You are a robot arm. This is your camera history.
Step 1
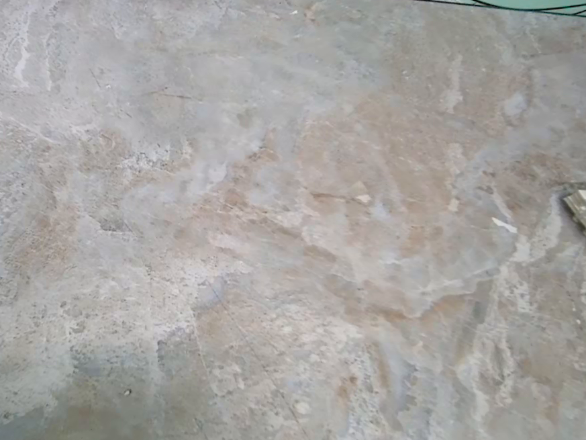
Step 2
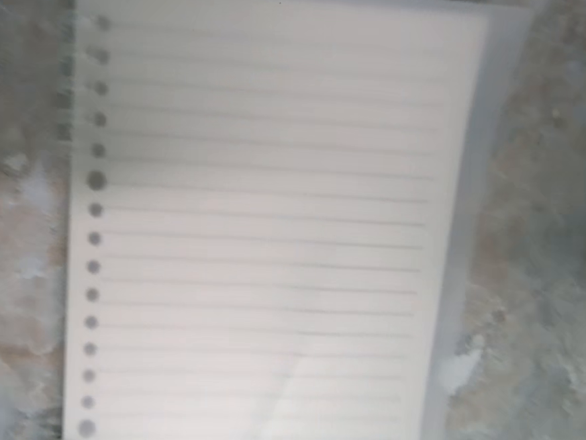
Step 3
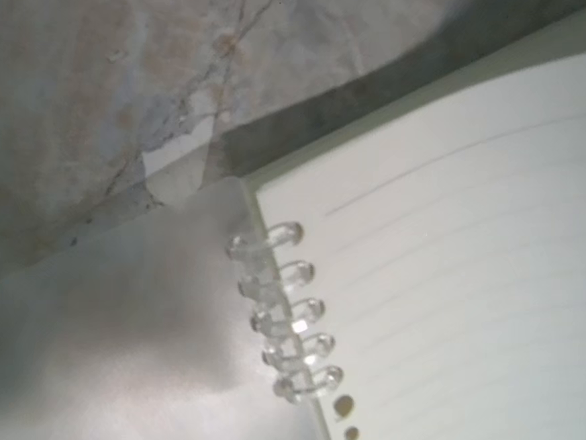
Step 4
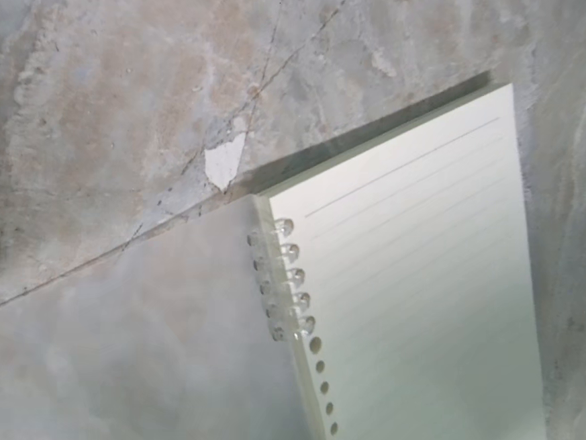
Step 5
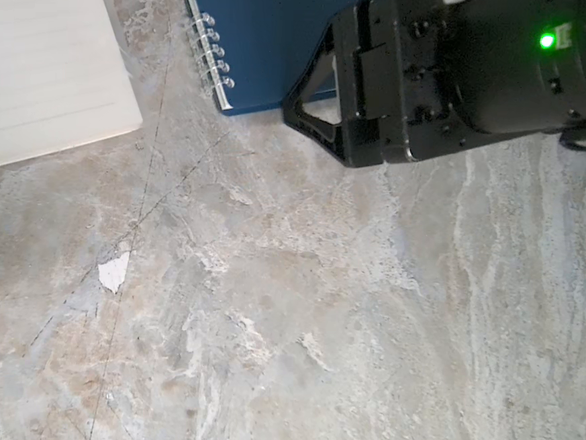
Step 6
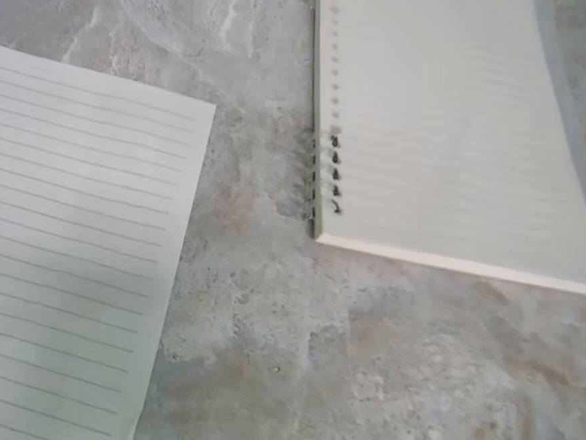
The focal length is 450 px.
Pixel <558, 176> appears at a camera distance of 28.8 cm.
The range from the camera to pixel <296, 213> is 23.7 cm.
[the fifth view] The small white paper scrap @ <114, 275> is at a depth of 22.1 cm.
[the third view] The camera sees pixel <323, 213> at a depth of 12.3 cm.
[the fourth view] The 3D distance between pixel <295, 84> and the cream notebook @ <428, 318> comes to 12.4 cm.
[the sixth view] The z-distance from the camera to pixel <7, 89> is 22.0 cm.
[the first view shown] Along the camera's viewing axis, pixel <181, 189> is 22.8 cm out.
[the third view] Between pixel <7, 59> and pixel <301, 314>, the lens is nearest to pixel <7, 59>.
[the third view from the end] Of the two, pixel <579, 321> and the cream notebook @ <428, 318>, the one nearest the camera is the cream notebook @ <428, 318>.
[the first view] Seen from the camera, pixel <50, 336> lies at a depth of 16.2 cm.
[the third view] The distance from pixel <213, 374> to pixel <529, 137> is 10.1 cm.
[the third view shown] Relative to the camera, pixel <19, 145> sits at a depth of 8.9 cm.
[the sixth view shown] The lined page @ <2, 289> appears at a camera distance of 17.7 cm.
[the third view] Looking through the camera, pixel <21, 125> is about 8.8 cm away.
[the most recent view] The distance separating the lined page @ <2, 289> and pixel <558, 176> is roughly 28.7 cm.
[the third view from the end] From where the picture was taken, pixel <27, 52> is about 11.8 cm away.
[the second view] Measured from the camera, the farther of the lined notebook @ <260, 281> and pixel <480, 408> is pixel <480, 408>.
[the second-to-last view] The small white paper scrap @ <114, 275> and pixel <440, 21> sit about 18.1 cm from each other.
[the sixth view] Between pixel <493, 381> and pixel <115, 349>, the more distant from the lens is pixel <493, 381>.
